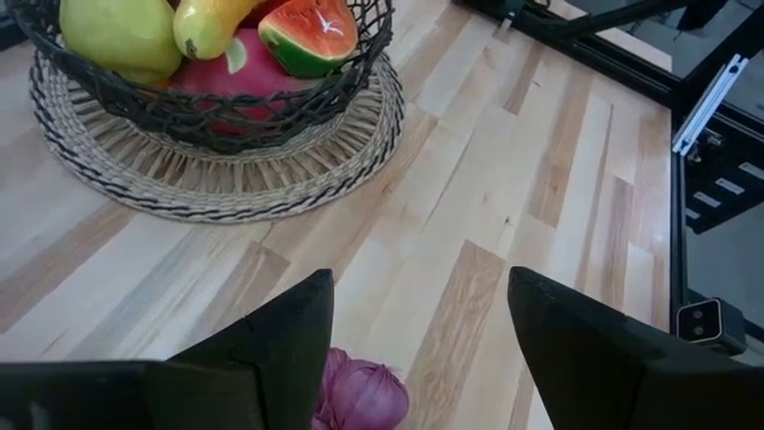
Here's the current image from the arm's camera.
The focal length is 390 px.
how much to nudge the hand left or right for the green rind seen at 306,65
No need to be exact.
Left 8 centimetres
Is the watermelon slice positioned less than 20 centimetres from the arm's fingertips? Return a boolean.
False
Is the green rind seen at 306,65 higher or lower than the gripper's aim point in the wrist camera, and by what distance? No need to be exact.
Up 7 centimetres
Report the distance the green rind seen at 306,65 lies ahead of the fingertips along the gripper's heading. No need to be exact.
25 centimetres
